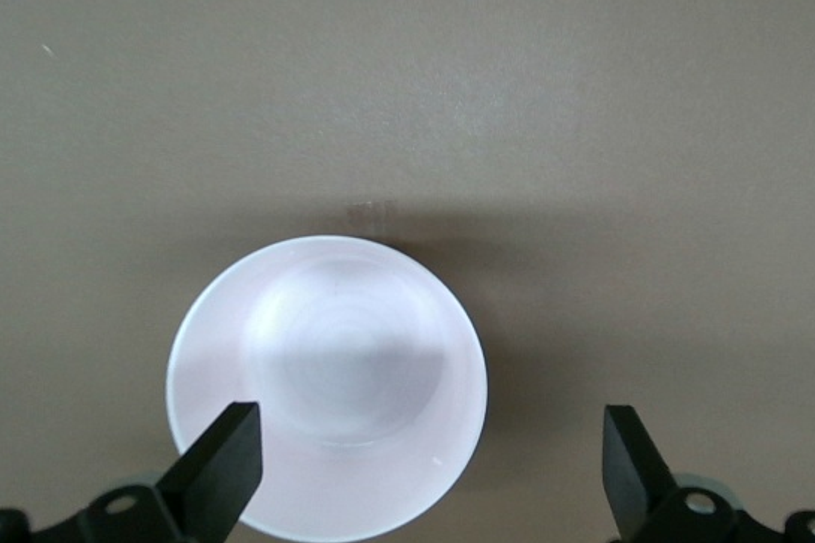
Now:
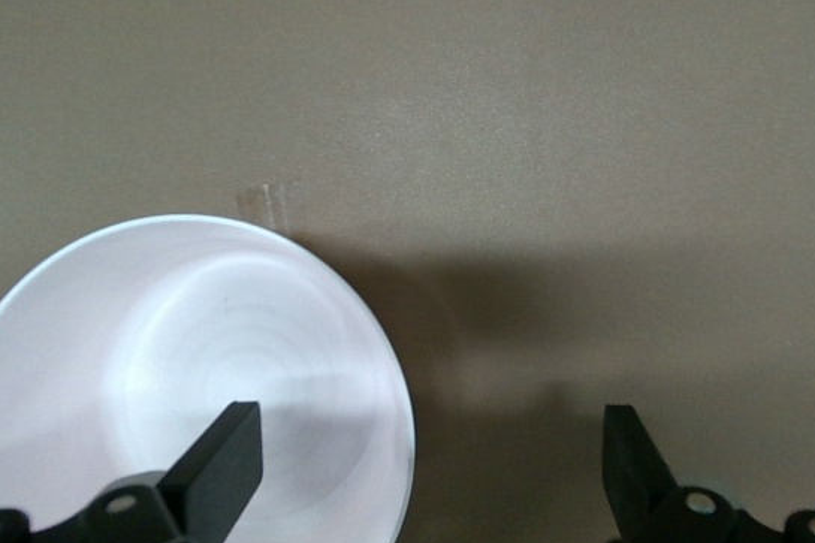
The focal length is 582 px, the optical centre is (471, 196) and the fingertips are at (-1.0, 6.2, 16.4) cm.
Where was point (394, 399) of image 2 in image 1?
[461, 353]
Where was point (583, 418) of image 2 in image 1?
[595, 358]
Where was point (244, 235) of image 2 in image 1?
[353, 246]
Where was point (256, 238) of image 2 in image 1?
[362, 247]
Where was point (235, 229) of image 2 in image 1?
[347, 243]
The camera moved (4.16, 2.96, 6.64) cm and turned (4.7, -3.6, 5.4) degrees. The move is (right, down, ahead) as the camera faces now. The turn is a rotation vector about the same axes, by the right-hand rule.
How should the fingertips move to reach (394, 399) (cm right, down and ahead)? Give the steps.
In image 1: (461, 353)
Lens distortion: small
With the camera's turn undone = (461, 353) rotated by (-4.7, 3.6, -5.4) degrees = (515, 404)
Disparity in x = 515 - 394 = 121 px
Pixels from centre = 515 - 471 = 44 px
Depth = (focal length * move right - pixels from centre * move ahead) / disparity = (582 * 4.16 - 44 * 6.64) / 121 = (2421.12 - 292.16) / 121 = 2128.96 / 121 = 17.6 cm
Right of the camera = (x - centre x) * depth / focal length = (394 - 471) * 17.6 / 582 = -2.3 cm
Down from the camera = (y - centre y) * depth / focal length = (399 - 196) * 17.6 / 582 = 6.1 cm
Offset = (right, down, depth) - fingertips = (-2.3, 6.1, 17.6) - (-1.0, 6.2, 16.4) = (-1.3, -0.1, 1.2) cm
Would closing now pinch that exact spot? maybe
